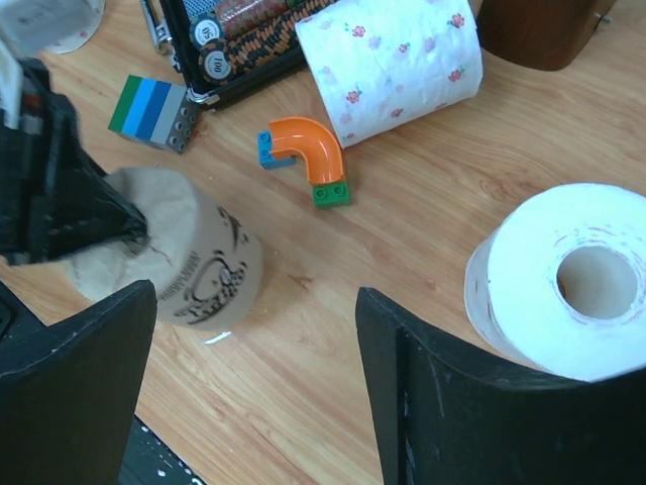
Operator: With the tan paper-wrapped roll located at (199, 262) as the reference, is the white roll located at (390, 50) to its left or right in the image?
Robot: Right.
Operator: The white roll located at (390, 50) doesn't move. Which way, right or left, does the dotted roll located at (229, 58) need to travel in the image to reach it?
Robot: Right.
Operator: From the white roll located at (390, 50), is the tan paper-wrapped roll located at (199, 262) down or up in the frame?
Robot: Down.
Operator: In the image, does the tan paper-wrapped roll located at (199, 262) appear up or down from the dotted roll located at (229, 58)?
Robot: Down.
